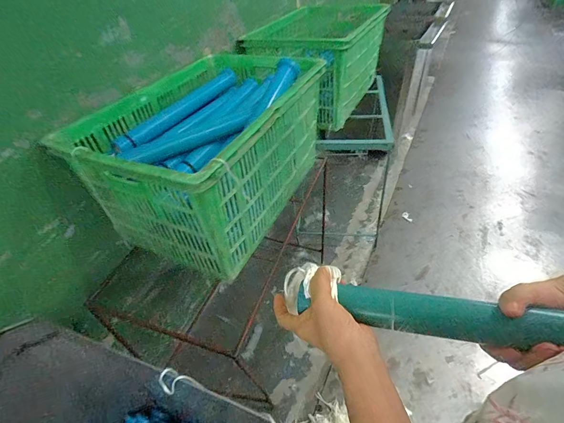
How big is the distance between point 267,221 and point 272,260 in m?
0.847

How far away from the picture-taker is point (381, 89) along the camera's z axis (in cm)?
163.9

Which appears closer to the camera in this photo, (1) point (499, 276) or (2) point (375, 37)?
(2) point (375, 37)

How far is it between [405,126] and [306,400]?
2172mm

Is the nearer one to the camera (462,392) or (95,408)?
(95,408)

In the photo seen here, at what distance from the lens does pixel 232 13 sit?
1036 millimetres

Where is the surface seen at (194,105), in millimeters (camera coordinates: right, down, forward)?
(-247, -299, 849)

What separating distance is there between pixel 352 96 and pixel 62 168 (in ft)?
3.412

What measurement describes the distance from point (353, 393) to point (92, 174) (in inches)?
23.46

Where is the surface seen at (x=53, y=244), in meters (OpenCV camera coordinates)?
(-0.565, 0.081, 0.744)

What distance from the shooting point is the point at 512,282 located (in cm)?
143.9

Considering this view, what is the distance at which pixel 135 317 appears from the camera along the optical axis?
3.566 feet

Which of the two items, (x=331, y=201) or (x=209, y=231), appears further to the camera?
(x=331, y=201)

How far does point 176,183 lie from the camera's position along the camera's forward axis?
0.491 m

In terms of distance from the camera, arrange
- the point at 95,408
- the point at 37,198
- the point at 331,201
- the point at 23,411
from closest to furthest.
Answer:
the point at 37,198, the point at 23,411, the point at 95,408, the point at 331,201

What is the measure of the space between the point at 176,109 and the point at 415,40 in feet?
4.805

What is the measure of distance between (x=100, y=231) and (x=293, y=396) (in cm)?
88.0

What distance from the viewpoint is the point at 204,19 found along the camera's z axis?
0.904 meters

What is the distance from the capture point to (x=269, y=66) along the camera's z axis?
39.85 inches

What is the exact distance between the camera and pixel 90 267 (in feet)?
2.778

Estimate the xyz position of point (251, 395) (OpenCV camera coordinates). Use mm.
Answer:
(-110, 655, 1073)

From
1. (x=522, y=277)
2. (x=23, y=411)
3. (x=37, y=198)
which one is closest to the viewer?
(x=37, y=198)

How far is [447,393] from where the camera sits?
1.088m
